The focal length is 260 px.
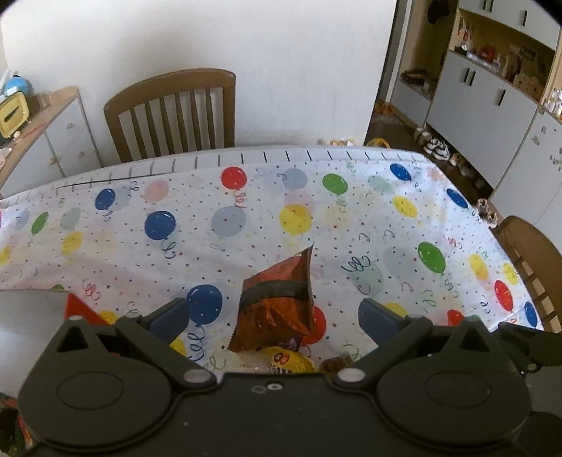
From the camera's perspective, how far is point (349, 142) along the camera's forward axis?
1179mm

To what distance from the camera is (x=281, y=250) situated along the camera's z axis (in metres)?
0.30

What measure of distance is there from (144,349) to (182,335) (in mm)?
178

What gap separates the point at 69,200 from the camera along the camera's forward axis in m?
0.33

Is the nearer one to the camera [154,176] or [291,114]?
[154,176]

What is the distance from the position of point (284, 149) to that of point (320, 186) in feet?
0.35

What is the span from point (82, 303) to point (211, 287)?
0.452ft

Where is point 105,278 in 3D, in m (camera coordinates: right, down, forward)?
(-0.198, 0.045, 0.257)

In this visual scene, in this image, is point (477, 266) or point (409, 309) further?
point (477, 266)

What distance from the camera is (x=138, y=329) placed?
7.7cm

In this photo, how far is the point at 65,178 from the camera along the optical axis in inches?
14.18

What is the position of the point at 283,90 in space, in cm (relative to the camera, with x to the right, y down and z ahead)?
(3.0, -58.8, 91.9)

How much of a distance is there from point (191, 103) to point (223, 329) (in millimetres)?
798

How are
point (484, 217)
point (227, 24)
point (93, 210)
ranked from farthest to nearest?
1. point (484, 217)
2. point (227, 24)
3. point (93, 210)

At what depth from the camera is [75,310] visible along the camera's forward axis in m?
0.14

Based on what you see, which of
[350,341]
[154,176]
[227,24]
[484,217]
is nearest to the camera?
[350,341]

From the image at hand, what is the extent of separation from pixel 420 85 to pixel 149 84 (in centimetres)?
243.1

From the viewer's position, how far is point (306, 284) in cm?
19.5

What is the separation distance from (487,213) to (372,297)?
180.3 cm

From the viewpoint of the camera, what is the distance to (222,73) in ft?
2.30

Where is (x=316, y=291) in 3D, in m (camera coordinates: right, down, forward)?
(0.042, 0.054, 0.268)

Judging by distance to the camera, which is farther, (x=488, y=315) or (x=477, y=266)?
(x=477, y=266)

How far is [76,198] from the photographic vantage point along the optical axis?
333mm
